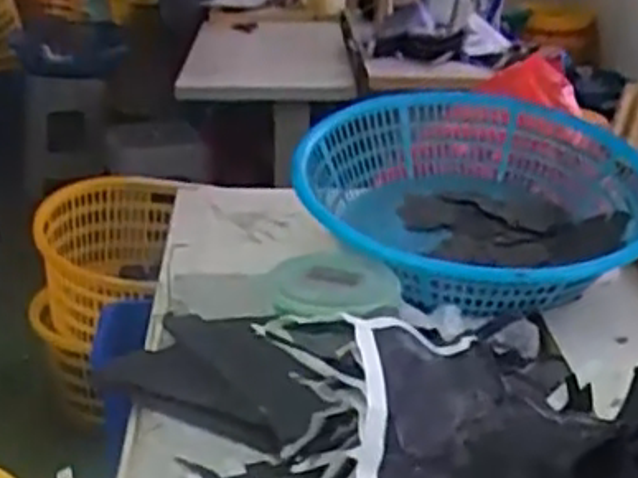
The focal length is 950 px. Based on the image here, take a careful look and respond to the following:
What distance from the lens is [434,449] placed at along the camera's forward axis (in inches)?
28.67

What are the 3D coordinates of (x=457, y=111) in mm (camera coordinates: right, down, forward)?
(264, -245, 1822)

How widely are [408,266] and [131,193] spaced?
4.691ft

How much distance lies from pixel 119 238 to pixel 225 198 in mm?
721

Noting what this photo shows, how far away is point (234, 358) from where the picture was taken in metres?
1.169

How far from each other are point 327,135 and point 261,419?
0.653 m

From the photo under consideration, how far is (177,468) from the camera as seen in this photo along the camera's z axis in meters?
1.020

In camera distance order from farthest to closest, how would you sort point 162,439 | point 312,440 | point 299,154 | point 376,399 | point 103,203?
1. point 103,203
2. point 299,154
3. point 162,439
4. point 312,440
5. point 376,399

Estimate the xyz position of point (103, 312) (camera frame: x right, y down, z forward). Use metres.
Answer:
(-0.501, 0.170, 2.193)

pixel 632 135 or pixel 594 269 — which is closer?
pixel 594 269

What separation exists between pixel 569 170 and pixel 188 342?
0.825m

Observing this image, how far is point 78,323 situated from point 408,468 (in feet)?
5.553

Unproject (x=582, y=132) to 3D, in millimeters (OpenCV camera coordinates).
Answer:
(503, -204, 1829)

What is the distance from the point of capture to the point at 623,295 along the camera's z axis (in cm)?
153.0

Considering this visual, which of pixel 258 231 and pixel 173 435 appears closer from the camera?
pixel 173 435

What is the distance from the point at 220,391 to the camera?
1140 millimetres

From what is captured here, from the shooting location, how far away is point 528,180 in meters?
1.743

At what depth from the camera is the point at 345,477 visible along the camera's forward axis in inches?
32.16

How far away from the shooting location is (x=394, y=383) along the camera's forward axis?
74.9 cm

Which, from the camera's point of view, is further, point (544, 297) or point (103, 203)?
point (103, 203)

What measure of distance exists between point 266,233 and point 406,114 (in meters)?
0.341

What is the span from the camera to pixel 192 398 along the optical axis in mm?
1142

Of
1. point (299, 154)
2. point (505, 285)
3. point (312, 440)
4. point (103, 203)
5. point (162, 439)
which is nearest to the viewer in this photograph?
point (312, 440)
